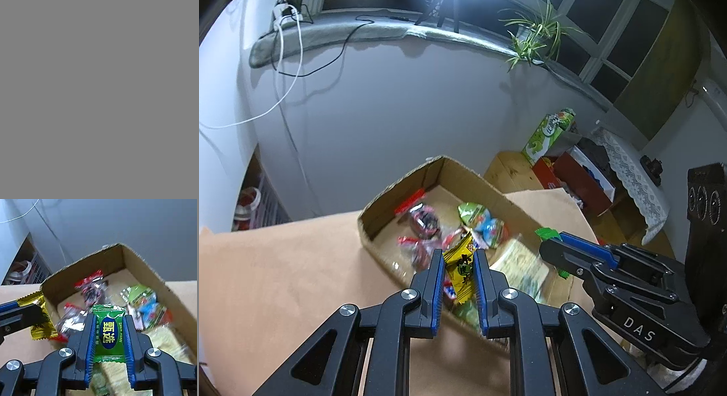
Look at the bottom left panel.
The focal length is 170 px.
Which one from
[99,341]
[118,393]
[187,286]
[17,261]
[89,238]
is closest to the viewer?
[99,341]

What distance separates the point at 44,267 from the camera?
0.939 meters

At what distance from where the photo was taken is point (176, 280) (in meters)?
0.889

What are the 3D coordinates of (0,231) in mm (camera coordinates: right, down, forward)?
(-391, -244, 560)

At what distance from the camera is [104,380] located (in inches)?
8.64

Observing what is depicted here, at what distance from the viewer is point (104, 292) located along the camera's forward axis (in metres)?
0.282

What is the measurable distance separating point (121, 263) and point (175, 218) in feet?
1.410

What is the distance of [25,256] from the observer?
817 mm

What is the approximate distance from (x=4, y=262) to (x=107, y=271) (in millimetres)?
501

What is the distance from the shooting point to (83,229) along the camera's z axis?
0.687 metres

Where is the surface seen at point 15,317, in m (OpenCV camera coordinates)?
(-0.070, 0.018, 0.132)

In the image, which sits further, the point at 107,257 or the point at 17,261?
the point at 17,261

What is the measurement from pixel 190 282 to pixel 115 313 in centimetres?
21.9

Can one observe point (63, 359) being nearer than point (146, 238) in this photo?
Yes

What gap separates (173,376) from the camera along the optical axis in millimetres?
64

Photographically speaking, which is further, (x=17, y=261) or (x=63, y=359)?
(x=17, y=261)

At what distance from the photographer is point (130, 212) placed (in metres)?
0.577

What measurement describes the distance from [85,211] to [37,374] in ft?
2.132

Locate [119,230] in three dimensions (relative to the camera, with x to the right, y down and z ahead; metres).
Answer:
(0.084, -0.276, 0.664)

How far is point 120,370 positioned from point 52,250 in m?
0.763

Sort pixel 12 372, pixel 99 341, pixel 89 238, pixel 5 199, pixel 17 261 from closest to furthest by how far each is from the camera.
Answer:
pixel 12 372 < pixel 99 341 < pixel 5 199 < pixel 89 238 < pixel 17 261

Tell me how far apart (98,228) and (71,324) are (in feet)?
1.820

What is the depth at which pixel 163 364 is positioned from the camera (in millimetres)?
72
